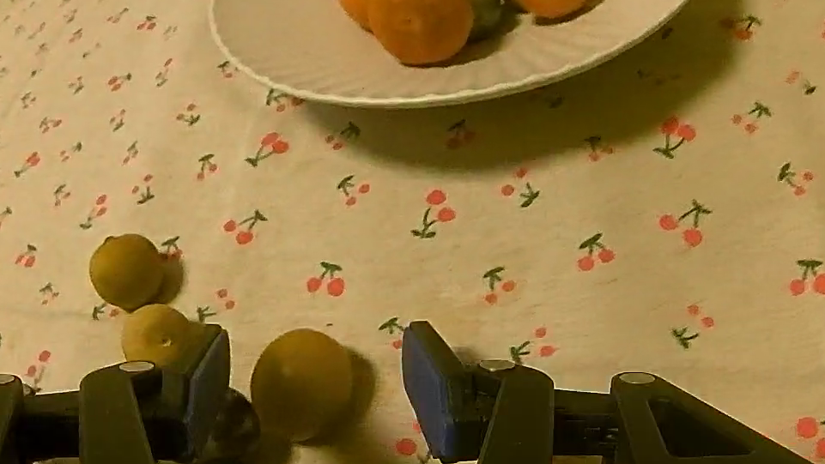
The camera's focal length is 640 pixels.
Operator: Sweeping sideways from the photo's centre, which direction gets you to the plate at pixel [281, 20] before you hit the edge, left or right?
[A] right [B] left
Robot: B
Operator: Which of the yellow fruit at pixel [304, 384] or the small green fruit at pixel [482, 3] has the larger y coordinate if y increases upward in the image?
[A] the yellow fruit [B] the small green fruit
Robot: B
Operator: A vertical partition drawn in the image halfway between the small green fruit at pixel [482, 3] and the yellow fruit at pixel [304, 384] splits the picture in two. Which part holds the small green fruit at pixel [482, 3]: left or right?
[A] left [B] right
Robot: B
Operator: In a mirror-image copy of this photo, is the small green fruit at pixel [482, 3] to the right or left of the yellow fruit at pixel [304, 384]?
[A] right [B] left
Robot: B
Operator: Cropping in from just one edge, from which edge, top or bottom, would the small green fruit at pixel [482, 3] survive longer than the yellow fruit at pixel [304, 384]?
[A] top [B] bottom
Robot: B
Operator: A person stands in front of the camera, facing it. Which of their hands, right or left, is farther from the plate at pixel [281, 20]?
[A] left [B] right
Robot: A
